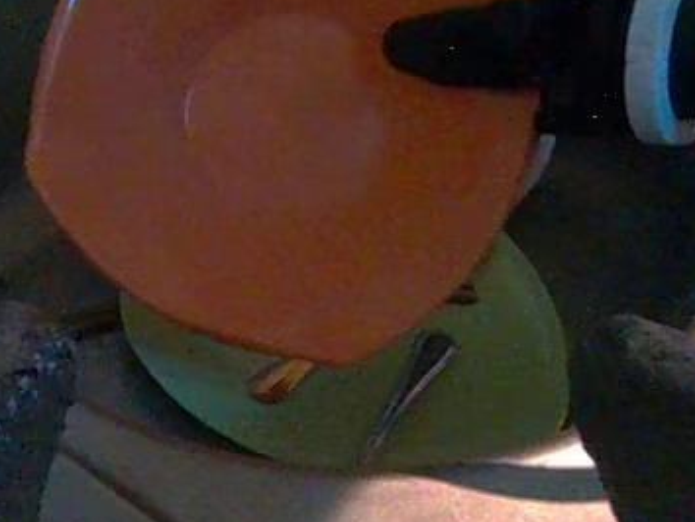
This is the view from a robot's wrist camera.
<question>Which is nearer to us in this shot, the point at (407, 85) or the green plate at pixel (485, 397)?</question>
<answer>the point at (407, 85)</answer>
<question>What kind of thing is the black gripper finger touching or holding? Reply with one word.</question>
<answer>Plate</answer>
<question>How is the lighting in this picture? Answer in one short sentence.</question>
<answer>The scene is mostly dim, with a bright patch of light near the bottom.</answer>
<question>Estimate how far from the lens the point at (397, 417) is.</question>
<answer>37.4 centimetres</answer>
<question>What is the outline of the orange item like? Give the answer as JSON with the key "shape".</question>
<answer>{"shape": "rounded square"}</answer>
